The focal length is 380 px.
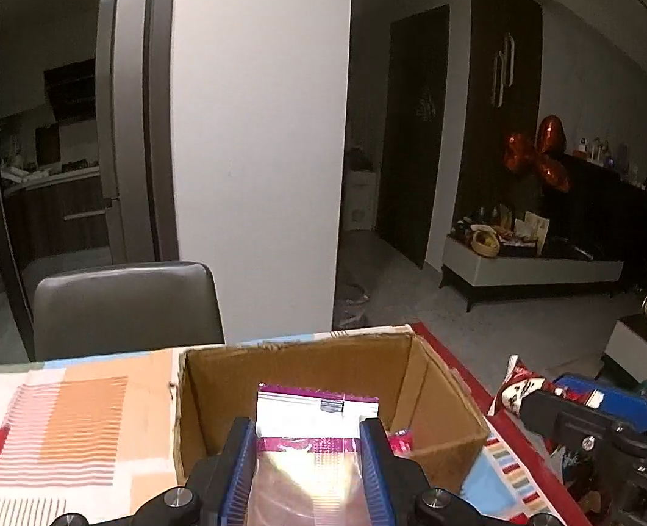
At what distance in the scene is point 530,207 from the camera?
2.507 meters

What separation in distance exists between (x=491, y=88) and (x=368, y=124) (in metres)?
1.530

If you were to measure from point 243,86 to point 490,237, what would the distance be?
168.7 cm

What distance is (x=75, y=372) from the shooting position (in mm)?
484

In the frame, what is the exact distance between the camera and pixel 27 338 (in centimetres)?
126.3

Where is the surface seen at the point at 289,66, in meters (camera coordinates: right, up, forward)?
(-0.103, 0.673, 1.150)

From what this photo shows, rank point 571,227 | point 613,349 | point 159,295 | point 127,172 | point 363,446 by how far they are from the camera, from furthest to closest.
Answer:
point 571,227, point 613,349, point 127,172, point 159,295, point 363,446

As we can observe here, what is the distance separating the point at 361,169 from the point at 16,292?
10.010ft

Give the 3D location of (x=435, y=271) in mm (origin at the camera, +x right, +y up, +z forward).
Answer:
(837, -48, 2742)

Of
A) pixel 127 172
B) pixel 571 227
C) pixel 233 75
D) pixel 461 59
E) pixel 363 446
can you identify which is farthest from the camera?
pixel 571 227

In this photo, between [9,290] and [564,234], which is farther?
[564,234]

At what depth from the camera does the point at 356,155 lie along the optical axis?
142.72 inches

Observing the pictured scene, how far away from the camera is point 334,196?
4.529 feet

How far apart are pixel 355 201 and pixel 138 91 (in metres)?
2.621

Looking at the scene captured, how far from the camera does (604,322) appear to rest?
2.337 m

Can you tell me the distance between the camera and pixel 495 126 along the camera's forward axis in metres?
2.246

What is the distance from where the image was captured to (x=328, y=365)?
0.357m

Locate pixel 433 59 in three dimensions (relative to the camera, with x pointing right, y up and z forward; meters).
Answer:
(0.829, 1.585, 2.484)

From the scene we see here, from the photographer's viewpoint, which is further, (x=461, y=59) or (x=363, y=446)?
(x=461, y=59)

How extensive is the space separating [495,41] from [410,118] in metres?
1.053

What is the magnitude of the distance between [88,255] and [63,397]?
9.438 ft

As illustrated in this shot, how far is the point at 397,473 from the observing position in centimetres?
8.2

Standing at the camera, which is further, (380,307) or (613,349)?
(380,307)
